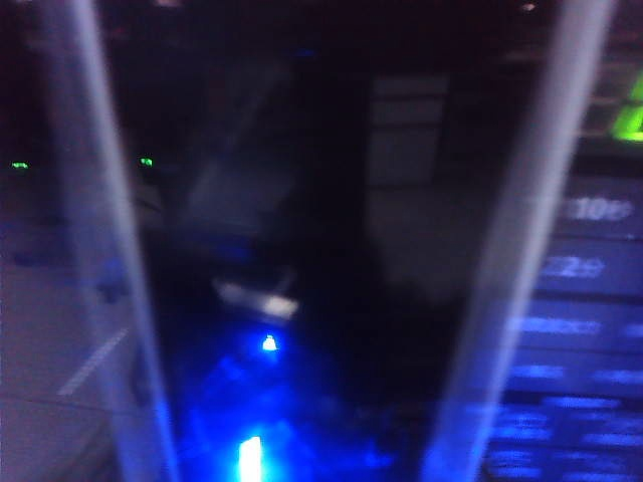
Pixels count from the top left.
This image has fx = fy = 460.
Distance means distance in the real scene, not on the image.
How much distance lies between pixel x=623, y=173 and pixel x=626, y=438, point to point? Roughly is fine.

8 cm

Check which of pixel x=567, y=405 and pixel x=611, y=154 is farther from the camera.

pixel x=567, y=405

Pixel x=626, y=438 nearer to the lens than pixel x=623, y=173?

nope

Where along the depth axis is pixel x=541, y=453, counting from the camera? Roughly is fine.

13 cm

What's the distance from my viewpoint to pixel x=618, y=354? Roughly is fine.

11 cm

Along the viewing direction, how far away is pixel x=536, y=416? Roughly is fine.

12 cm

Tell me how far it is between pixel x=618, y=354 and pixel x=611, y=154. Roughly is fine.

5 cm

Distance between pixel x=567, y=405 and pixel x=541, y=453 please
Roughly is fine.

2 cm

